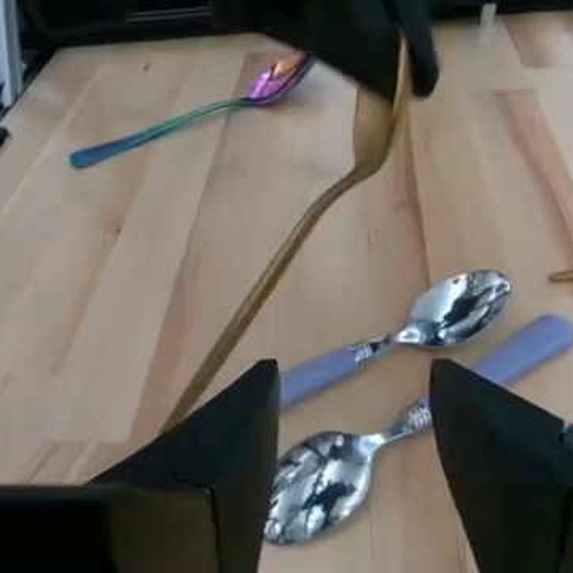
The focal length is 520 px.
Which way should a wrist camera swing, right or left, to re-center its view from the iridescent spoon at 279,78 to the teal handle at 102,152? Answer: left
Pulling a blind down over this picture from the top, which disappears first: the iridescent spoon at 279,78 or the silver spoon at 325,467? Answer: the iridescent spoon
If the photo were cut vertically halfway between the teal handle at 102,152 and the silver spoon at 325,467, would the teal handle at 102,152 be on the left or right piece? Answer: left
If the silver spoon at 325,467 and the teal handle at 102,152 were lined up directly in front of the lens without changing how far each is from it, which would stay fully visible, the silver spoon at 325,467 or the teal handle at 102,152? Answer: the silver spoon
